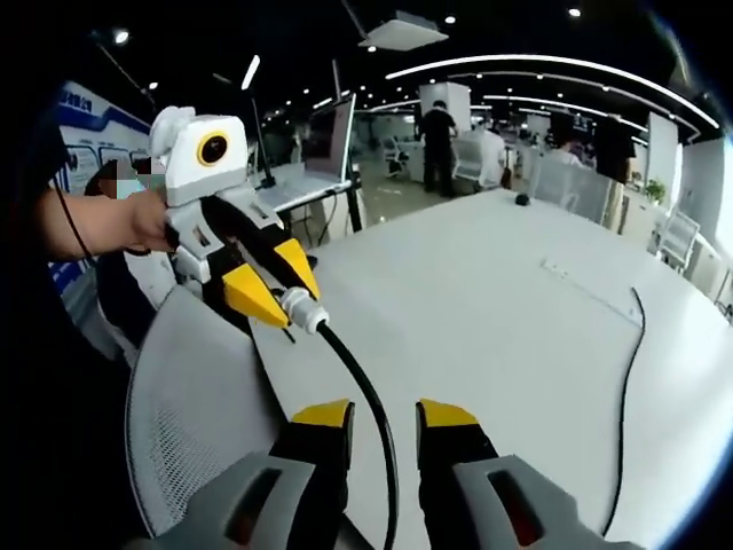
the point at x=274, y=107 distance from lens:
3849 mm
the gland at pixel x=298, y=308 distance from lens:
131 mm
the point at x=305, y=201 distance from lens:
552 mm
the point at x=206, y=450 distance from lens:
153 mm
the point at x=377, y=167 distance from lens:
4741 mm
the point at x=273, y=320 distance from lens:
132 mm
